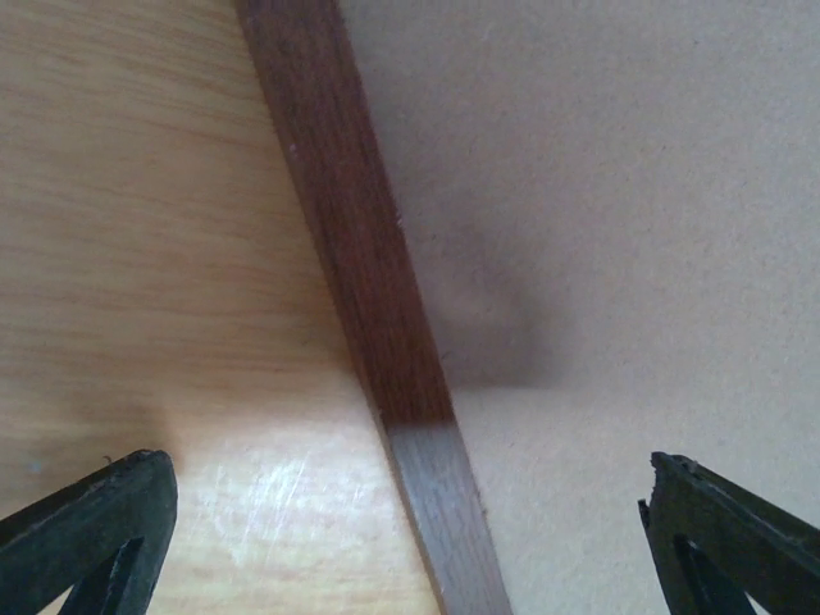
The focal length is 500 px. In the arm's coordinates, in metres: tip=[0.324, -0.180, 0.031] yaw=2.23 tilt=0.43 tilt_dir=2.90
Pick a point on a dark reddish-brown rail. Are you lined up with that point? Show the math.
Dark reddish-brown rail: at (297, 39)
Spot straight below the gripper: (381, 439)
Gap right in the picture: about -0.016 m
Gap up in the picture: about 0.082 m
Picture right, in the arm's axes = (cos(yaw), sin(yaw)) = (cos(2.23), sin(2.23)) = (-0.612, 0.790)
Picture up, in the arm's axes = (-sin(yaw), cos(yaw)) = (-0.790, -0.612)
Move = gap right * picture right + gap up * picture up = -0.016 * (-0.612, 0.790) + 0.082 * (-0.790, -0.612) = (-0.055, -0.063) m
New position = tip + move = (0.324, -0.180) + (-0.055, -0.063) = (0.269, -0.243) m
Length of the move = sqrt((-0.055)^2 + (-0.063)^2) = 0.084 m
Lined up (within 0.02 m)? 0.084 >= 0.02, so no
